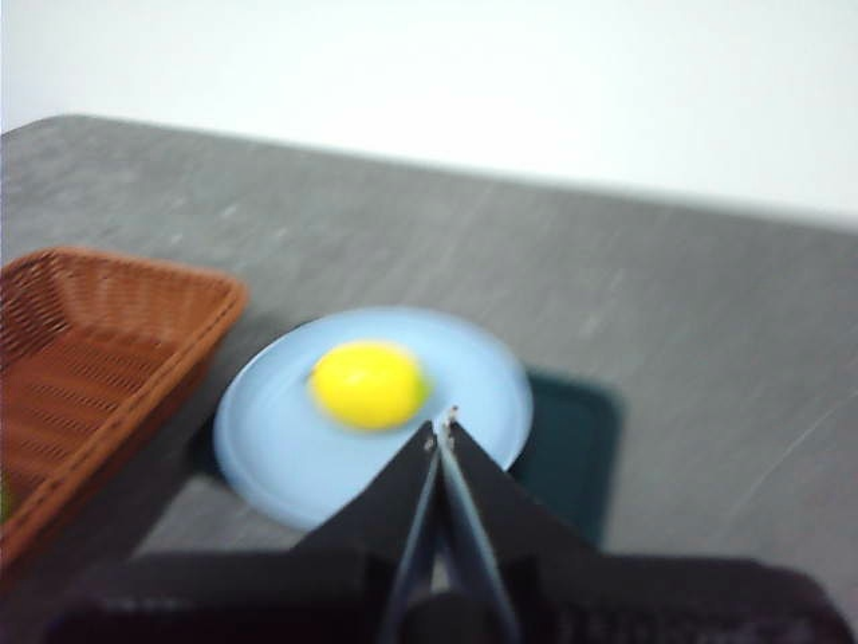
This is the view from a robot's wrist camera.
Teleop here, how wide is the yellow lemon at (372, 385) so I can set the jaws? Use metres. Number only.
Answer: 0.074
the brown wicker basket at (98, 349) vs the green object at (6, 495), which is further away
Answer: brown wicker basket
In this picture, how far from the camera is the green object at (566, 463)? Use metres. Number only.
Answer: 0.386
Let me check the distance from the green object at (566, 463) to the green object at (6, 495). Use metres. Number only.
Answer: 0.315
